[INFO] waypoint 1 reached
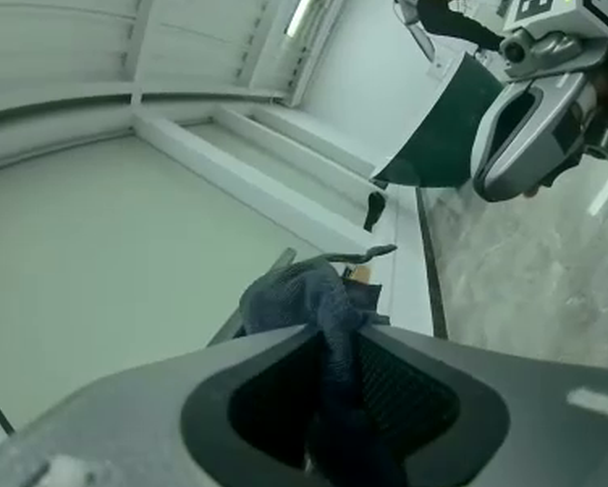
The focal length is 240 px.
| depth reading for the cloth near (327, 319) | 0.3 ft |
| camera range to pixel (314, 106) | 12.9 ft |
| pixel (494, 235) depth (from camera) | 3.3 ft |
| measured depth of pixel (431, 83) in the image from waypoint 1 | 10.1 ft |
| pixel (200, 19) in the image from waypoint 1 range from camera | 5.6 ft |
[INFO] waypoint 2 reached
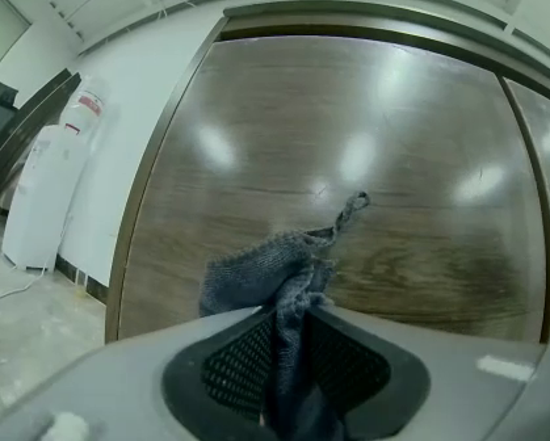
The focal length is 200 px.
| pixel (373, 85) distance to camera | 0.5 ft |
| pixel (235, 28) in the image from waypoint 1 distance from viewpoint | 7.0 ft |
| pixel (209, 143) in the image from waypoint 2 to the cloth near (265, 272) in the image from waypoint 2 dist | 0.4 ft |
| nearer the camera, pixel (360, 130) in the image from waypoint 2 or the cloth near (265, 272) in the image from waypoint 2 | the cloth near (265, 272) in the image from waypoint 2 |
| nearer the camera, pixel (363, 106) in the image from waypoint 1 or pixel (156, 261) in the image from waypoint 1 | pixel (156, 261) in the image from waypoint 1 |
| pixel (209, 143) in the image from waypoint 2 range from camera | 0.5 ft |
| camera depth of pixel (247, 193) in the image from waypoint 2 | 0.5 ft |
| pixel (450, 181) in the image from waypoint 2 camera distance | 0.4 ft |
